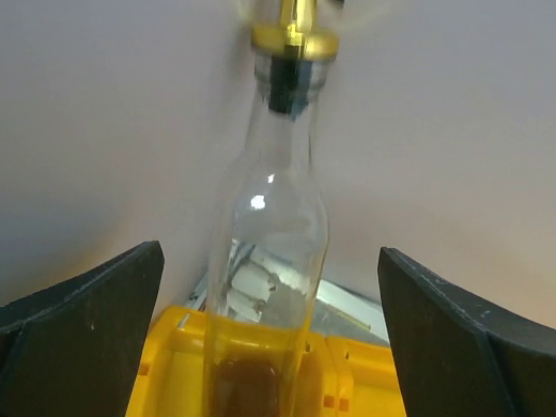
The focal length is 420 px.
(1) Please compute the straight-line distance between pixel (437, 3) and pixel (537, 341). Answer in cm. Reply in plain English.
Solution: 14 cm or so.
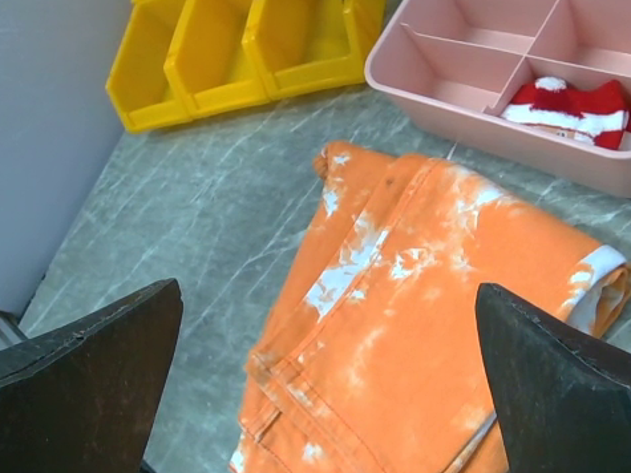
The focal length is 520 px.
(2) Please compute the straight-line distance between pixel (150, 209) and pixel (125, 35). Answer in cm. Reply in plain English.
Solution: 24 cm or so.
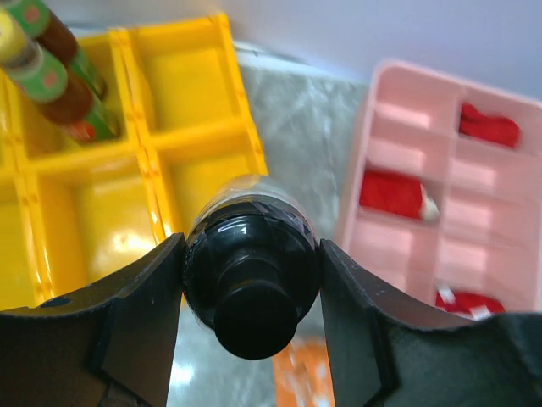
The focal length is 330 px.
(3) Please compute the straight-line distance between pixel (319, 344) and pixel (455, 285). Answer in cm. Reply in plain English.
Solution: 20 cm or so.
